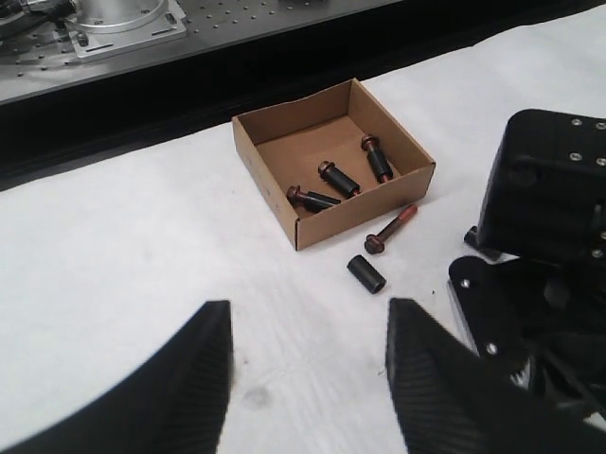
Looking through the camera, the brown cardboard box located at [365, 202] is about 43.1 centimeters away.
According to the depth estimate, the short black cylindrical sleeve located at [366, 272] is 40.7 centimeters from the camera.
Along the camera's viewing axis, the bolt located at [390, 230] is 44.1 centimeters out.
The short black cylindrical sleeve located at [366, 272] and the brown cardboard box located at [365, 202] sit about 6.6 centimeters from each other.
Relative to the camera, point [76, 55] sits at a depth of 52.6 centimeters.
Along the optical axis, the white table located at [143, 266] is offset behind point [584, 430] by 36.2 centimeters.
